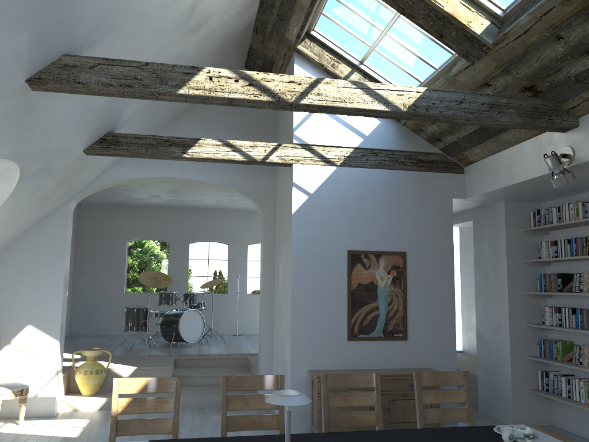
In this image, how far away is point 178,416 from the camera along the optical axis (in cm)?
355

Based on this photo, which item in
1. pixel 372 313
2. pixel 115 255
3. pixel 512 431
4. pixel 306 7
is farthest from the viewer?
pixel 115 255

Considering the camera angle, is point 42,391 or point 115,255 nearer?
point 42,391

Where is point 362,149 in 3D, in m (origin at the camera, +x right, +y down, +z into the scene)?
(0.83, -0.88, 6.24)

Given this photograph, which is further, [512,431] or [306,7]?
[306,7]

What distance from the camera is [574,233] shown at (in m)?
6.03

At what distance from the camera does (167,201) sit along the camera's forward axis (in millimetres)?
11104

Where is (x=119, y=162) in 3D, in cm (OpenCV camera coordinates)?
(-236, -80, 688)

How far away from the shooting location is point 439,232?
629cm

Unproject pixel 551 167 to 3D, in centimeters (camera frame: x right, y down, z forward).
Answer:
(232, -48, 462)

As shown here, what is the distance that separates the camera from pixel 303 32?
5829 mm

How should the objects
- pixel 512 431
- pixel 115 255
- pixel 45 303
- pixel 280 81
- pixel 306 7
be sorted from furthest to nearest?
1. pixel 115 255
2. pixel 45 303
3. pixel 306 7
4. pixel 280 81
5. pixel 512 431

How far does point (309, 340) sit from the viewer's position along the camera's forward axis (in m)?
5.82

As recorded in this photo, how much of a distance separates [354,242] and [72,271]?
25.7 feet

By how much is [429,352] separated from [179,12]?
4582 mm

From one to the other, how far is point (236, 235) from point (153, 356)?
173 inches

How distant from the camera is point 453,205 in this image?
6896mm

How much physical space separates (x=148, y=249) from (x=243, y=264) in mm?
2235

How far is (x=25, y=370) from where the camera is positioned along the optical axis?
20.9 feet

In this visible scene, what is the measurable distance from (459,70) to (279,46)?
239 centimetres

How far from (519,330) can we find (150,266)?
326 inches

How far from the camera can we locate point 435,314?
615cm
